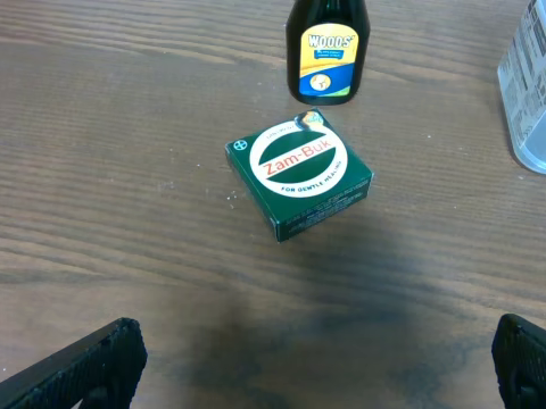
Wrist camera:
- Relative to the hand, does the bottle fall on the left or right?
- right
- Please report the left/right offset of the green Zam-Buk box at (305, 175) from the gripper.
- 0.2 cm to the left
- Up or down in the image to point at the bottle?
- up
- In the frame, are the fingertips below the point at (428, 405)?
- no
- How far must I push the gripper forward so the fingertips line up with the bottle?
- 17.3 cm
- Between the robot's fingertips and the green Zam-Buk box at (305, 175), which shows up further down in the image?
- the robot's fingertips
